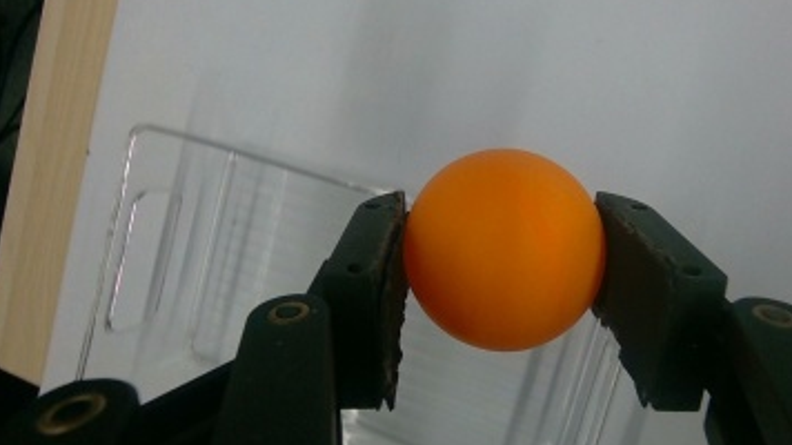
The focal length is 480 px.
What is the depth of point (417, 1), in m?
0.294
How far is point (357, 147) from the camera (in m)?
0.306
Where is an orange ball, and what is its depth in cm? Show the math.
Position in the image: (506, 239)
Endpoints: (403, 250), (604, 250)
Size in the image = 604 - 403 = 201 px
Physical size ~ 3.4 cm
Distance = focal length * physical size / size in the image = 480 * 3.4 / 201 = 8.1 cm
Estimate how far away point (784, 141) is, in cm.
24.8
